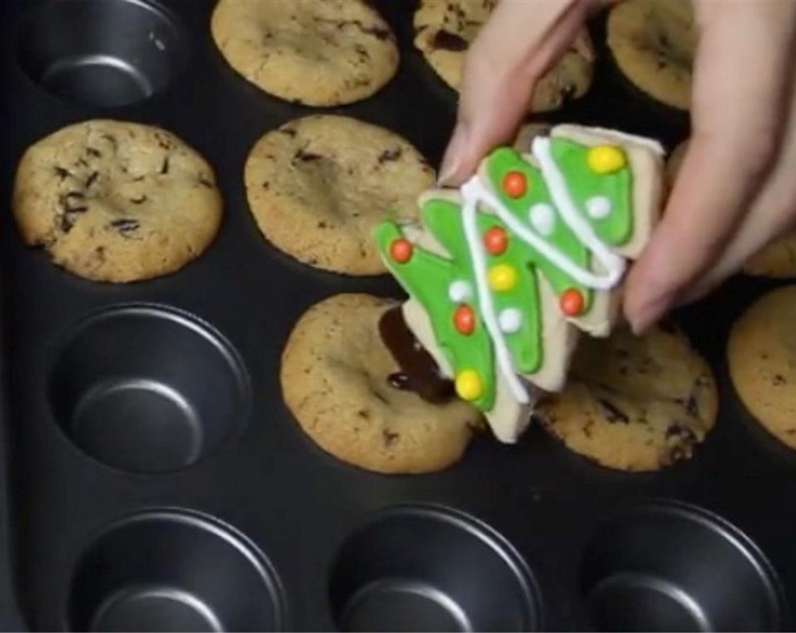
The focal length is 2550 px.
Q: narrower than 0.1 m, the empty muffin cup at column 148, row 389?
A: Yep
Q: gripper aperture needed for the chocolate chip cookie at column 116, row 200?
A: 0.066 m
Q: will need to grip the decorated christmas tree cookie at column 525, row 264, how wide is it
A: 0.064 m
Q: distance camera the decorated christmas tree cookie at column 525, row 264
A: 0.722 m
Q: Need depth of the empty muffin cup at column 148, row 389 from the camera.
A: 0.818 m
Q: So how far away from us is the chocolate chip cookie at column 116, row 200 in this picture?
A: 0.821 m
